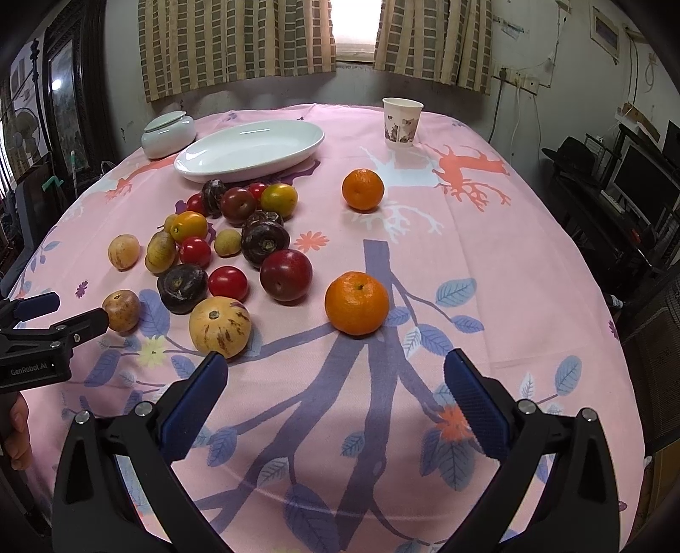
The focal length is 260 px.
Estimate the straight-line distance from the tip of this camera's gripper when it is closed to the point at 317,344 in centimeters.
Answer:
5.4

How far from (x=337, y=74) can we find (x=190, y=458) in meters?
1.202

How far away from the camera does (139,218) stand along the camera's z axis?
0.288 meters

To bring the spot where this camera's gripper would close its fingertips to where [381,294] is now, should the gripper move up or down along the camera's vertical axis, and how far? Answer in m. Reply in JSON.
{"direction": "up", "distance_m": 0.025}

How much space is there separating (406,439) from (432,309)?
102 mm

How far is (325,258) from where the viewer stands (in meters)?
0.234

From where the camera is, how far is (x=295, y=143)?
415mm

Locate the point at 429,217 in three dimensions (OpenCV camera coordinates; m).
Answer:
(0.102, -0.066, 0.271)

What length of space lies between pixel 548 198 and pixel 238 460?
1636 millimetres

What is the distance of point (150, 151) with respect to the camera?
0.421 metres

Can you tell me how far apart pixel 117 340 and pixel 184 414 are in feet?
0.587

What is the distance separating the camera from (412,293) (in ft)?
0.679

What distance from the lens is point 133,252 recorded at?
22.5 centimetres

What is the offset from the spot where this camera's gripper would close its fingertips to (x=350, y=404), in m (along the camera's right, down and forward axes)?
(0.008, 0.043, 0.020)

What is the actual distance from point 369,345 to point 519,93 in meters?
1.312

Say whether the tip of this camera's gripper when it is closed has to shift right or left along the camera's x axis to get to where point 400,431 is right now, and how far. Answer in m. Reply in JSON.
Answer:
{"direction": "right", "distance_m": 0.038}

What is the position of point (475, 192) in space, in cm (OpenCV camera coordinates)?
(18.5, -11.3, 30.1)

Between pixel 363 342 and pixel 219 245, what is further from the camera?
pixel 219 245

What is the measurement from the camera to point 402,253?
0.779ft

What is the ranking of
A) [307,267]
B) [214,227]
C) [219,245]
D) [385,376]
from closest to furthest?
[385,376] < [307,267] < [219,245] < [214,227]

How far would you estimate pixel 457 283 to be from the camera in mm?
211

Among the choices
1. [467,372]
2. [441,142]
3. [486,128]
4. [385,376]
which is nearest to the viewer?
[467,372]

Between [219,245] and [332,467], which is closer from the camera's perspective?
[332,467]

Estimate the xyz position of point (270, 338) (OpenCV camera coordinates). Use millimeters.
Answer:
(-48, 44, 183)

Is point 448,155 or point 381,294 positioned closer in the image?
point 381,294

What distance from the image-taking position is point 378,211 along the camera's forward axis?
0.929ft

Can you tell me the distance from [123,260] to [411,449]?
0.317m
